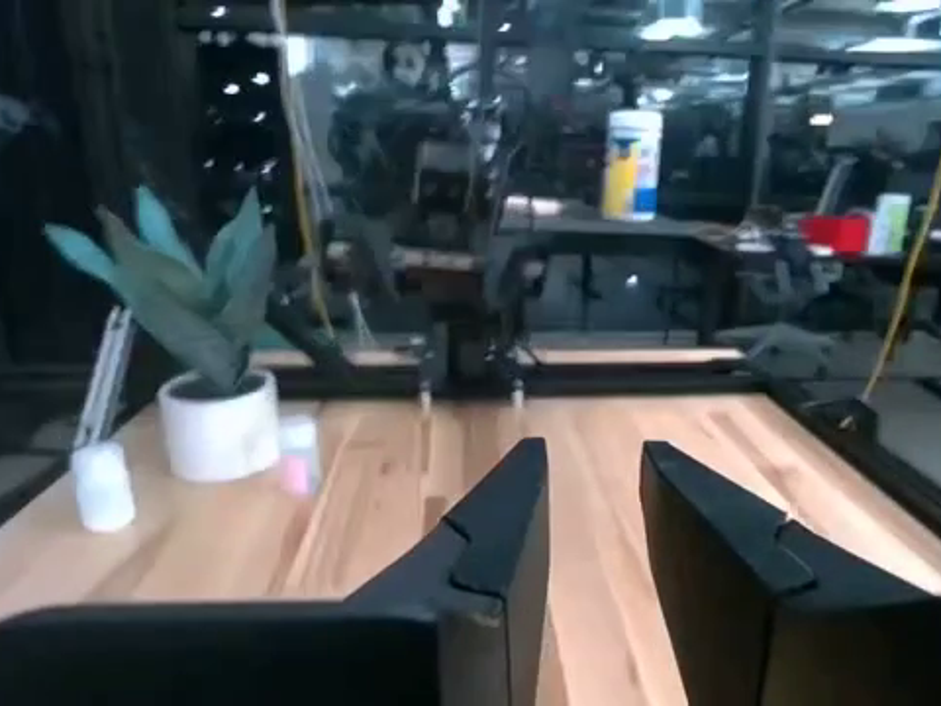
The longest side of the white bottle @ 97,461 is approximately 7 cm.
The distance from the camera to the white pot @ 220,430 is 53 cm.
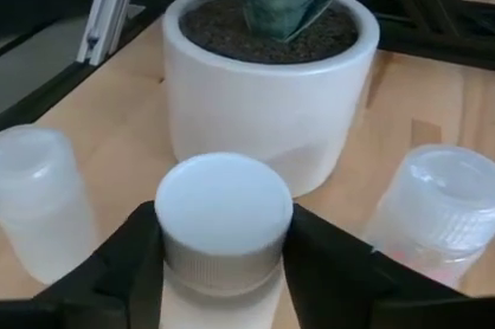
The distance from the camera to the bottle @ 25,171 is 12 cm.
